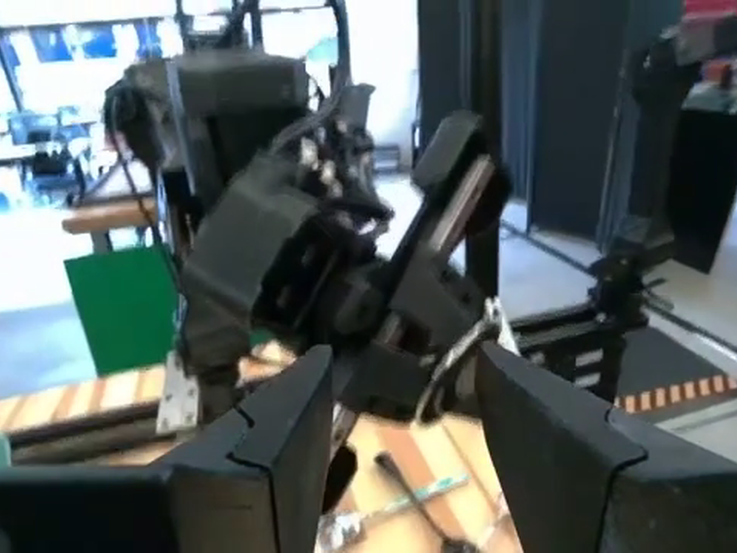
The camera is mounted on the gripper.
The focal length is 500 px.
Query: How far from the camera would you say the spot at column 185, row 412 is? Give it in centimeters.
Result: 63.6
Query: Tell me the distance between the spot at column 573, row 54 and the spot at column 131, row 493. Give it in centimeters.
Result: 338.5
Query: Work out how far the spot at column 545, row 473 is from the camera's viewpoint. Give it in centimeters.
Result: 7.5
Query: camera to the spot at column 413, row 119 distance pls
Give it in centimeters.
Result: 472.6
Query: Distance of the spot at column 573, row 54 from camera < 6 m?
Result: yep
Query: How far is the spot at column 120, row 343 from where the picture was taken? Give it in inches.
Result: 69.7
